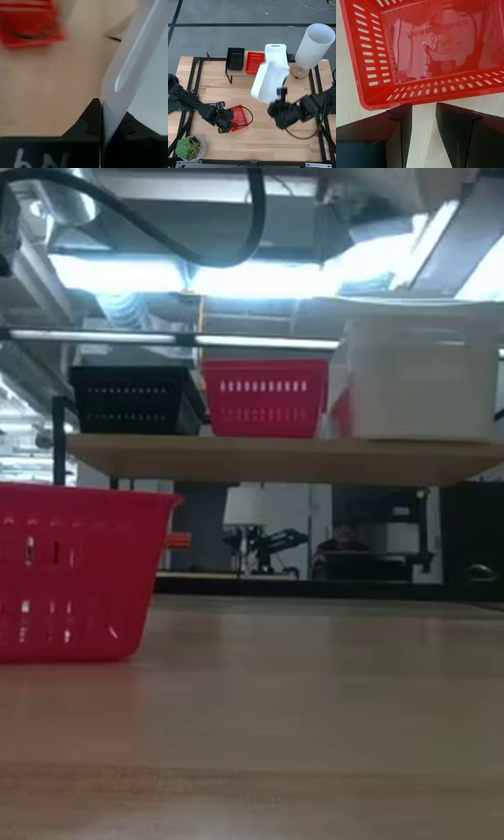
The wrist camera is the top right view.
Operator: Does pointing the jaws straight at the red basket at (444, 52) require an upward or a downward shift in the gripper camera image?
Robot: Up.
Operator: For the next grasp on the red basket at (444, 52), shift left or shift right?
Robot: Right.
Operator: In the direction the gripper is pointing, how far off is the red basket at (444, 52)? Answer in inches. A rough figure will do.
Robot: 3 in.
